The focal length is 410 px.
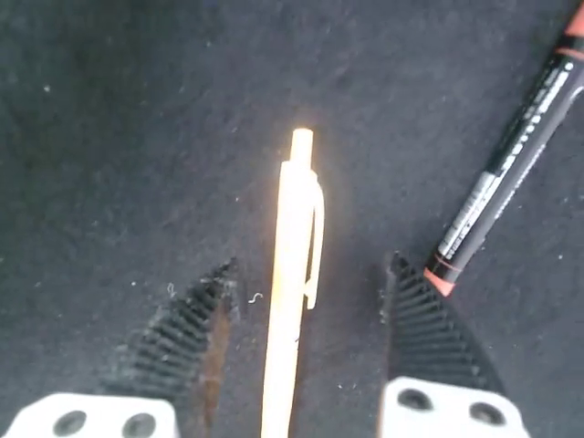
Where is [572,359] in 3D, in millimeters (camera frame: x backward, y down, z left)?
(-160, 57, -110)

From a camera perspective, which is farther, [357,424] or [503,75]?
[357,424]

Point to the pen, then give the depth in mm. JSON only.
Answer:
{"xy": [297, 202], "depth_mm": 127}

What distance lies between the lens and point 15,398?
6.30 inches

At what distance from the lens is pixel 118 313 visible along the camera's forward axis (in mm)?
146

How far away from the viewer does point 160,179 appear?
0.417 ft

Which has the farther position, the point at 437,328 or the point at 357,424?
the point at 357,424

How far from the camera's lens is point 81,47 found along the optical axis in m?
0.112

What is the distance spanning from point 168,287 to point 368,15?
0.105m

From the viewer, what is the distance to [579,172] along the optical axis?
0.130 meters

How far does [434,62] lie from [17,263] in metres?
0.144

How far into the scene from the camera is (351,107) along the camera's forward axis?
0.121m

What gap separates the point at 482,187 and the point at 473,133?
0.017 metres

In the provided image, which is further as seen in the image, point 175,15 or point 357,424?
point 357,424

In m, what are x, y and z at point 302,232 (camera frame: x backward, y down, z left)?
(-0.131, 0.006, -0.005)

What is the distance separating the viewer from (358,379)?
16.1cm

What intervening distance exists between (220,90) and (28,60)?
0.052 metres

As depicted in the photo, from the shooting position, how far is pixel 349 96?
0.119 metres
